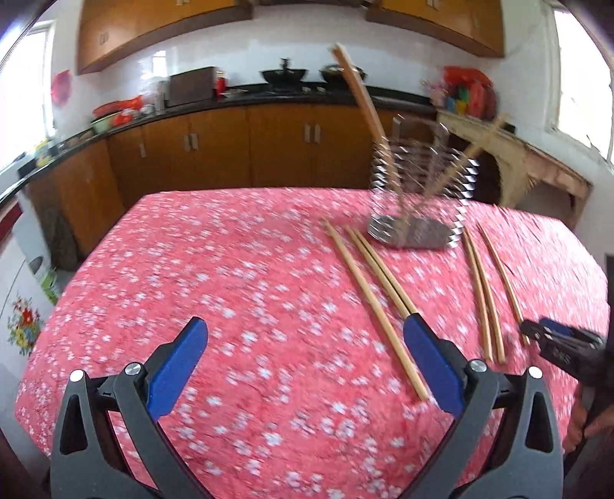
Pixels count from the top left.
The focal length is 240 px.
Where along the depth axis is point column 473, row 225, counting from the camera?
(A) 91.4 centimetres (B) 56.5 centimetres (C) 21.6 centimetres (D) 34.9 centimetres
(D) 34.9 centimetres
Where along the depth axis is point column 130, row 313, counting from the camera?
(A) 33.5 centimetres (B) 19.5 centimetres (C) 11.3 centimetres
(B) 19.5 centimetres
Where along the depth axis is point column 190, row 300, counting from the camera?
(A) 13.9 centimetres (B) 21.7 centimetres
(B) 21.7 centimetres
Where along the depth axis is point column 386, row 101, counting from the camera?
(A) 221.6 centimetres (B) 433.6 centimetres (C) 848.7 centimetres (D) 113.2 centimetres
(D) 113.2 centimetres
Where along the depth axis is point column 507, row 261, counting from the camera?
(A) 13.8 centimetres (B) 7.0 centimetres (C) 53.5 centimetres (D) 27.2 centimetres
(D) 27.2 centimetres
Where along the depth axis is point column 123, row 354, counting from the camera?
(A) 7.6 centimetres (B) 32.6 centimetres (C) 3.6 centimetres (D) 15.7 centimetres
(D) 15.7 centimetres
